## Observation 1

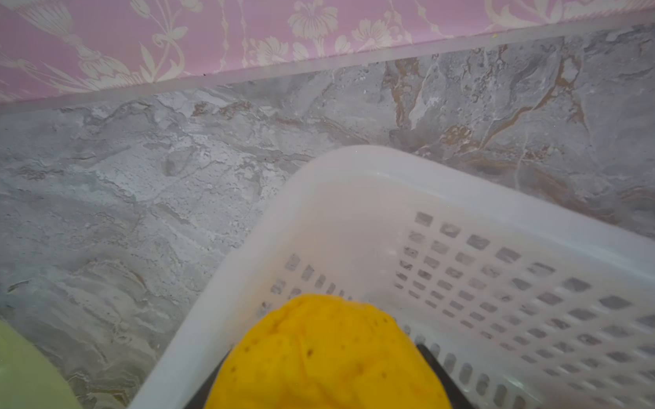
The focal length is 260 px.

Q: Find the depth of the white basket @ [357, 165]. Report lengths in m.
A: 0.106 m
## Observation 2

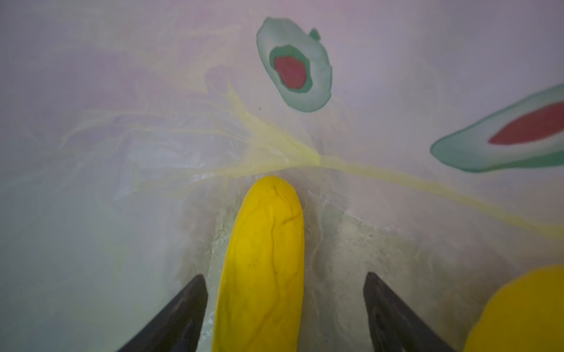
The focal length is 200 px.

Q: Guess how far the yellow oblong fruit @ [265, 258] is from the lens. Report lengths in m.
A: 0.109 m
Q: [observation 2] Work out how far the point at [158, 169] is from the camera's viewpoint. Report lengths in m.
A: 0.226 m
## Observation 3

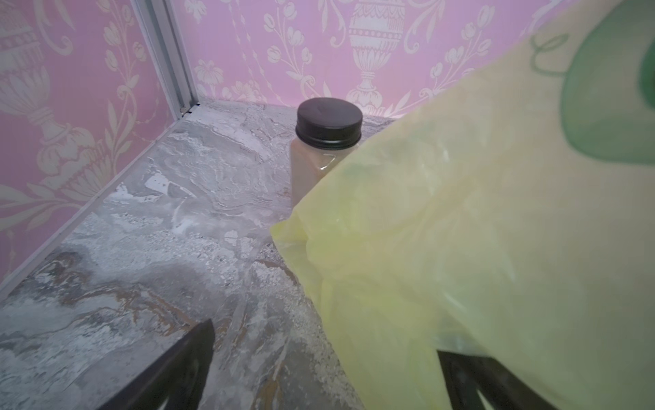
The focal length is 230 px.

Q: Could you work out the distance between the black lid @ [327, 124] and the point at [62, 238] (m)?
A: 0.237 m
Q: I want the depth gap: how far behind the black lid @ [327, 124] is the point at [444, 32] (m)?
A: 0.205 m
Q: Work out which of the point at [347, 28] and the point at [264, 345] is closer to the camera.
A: the point at [264, 345]
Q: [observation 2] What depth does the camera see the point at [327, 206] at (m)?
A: 0.165 m
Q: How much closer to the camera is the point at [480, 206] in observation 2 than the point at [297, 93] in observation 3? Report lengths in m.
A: 0.273 m
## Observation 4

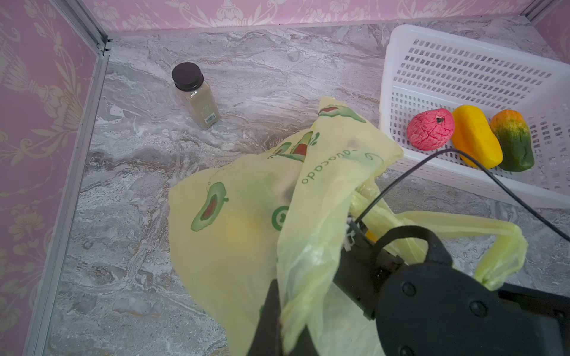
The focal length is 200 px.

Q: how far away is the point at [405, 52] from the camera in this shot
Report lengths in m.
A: 0.396 m
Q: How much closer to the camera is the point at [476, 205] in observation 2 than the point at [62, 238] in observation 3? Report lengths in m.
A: 0.046 m
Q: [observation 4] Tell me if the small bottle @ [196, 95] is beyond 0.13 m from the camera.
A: yes
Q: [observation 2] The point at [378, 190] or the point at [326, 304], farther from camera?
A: the point at [378, 190]
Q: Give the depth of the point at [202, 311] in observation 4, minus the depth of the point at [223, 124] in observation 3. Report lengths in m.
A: -0.050 m
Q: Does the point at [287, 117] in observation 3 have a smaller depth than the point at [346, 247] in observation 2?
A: no
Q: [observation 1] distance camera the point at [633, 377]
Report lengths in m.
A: 0.111 m
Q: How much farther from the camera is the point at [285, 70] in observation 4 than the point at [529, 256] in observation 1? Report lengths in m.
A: 0.356 m
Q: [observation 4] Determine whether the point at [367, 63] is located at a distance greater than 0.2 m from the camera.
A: yes
